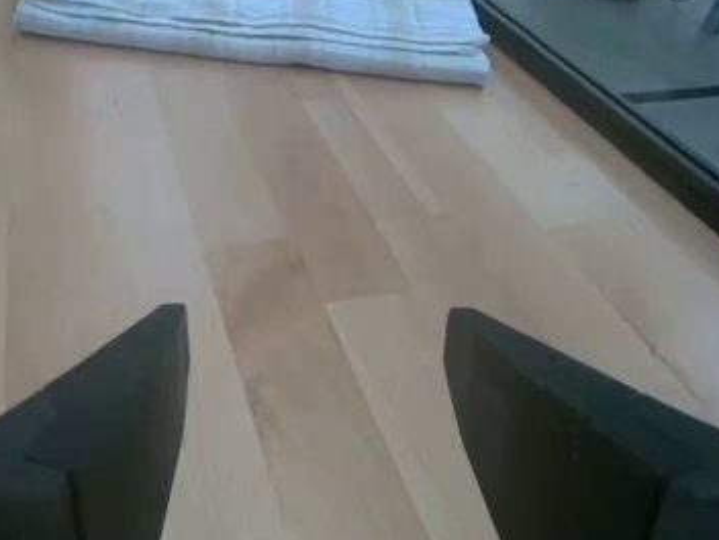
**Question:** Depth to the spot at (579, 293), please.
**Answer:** It's 34.6 centimetres away.

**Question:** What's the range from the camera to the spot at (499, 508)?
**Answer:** Looks like 9.3 centimetres.

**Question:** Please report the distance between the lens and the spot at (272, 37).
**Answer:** 47.2 centimetres, roughly.

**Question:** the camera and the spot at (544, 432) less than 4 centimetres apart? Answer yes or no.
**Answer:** no

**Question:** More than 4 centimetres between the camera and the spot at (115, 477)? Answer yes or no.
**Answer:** yes

